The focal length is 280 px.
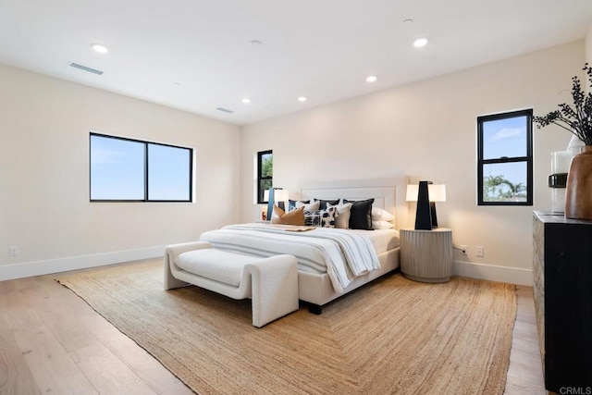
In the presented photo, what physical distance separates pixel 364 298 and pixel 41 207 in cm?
446

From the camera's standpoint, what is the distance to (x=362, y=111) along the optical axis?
4617 mm

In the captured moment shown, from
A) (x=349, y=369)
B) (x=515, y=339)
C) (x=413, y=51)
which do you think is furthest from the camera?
(x=413, y=51)

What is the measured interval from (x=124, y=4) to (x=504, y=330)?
420cm

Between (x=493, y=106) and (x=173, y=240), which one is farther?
(x=173, y=240)

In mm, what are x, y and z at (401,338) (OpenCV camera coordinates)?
(793, 1052, 2076)

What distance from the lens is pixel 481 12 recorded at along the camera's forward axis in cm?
257

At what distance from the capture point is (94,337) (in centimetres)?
211

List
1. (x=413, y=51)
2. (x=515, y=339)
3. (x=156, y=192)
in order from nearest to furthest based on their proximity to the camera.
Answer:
(x=515, y=339) < (x=413, y=51) < (x=156, y=192)

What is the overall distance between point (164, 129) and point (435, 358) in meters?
5.29

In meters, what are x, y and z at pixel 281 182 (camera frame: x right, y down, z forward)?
(-0.30, -0.31, 5.79)

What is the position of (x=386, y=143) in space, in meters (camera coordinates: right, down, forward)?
(1.42, -0.84, 4.36)

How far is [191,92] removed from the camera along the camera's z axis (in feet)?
14.7

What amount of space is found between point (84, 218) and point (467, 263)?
5563mm

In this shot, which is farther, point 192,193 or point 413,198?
point 192,193

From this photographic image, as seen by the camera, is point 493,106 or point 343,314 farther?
point 493,106

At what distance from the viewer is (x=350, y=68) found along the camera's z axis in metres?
3.70

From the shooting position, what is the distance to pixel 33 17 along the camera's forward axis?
2.64 m

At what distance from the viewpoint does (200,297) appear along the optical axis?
116 inches

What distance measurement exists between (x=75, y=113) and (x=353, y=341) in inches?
191

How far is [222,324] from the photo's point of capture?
230 cm

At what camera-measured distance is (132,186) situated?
16.0 ft

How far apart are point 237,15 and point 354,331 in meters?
2.99
